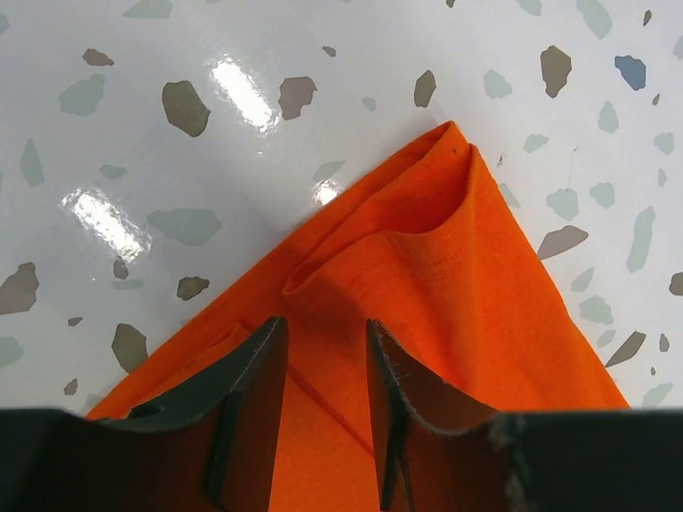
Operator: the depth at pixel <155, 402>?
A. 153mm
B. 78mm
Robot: B
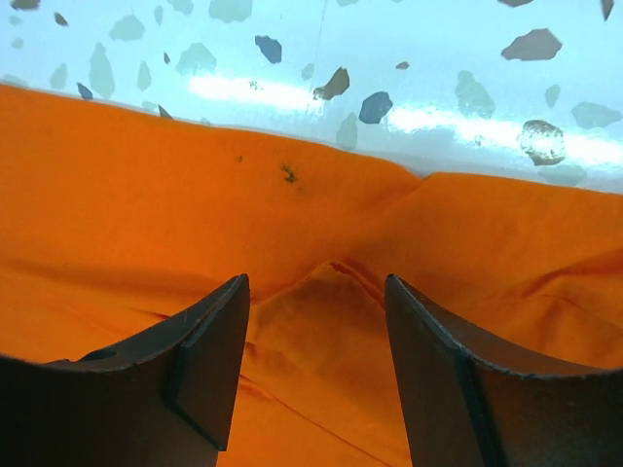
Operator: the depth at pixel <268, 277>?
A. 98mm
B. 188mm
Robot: B
